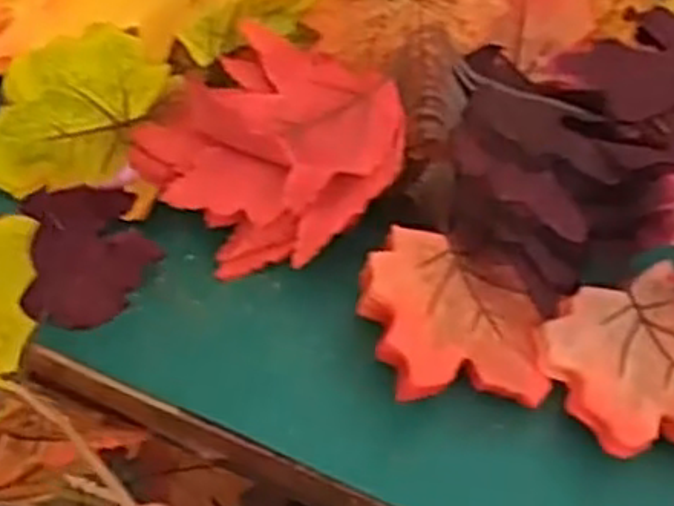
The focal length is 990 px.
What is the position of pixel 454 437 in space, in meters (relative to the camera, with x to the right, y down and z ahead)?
(0.046, 0.073, 0.392)

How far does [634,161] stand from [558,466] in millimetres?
124

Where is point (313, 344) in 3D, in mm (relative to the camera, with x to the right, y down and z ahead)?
(-10, 36, 394)

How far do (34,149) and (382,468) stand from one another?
0.651 ft

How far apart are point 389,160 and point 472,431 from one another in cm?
11.4

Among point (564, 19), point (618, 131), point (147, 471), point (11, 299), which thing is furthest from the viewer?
point (147, 471)

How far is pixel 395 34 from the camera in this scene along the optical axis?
0.43 metres

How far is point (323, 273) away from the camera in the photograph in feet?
1.37

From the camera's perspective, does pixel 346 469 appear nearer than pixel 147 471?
Yes

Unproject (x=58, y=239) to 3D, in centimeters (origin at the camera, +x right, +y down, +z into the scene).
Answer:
(-11.0, -0.5, 38.6)

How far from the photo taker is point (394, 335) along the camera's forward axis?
38.4cm

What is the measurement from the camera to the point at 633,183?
1.278 feet

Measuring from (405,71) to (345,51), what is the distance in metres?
0.04

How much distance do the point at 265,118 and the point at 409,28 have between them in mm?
78

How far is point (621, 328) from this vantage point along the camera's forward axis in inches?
15.90

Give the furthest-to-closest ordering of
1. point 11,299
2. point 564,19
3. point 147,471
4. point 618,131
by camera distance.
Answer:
point 147,471 → point 564,19 → point 618,131 → point 11,299

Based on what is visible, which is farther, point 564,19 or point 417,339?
point 564,19

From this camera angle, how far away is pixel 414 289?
39.3 centimetres

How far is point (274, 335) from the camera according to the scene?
39.5cm

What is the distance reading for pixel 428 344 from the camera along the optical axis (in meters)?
0.38

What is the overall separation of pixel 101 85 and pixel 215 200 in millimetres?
73

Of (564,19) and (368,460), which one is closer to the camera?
(368,460)

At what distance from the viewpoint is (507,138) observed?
402 mm
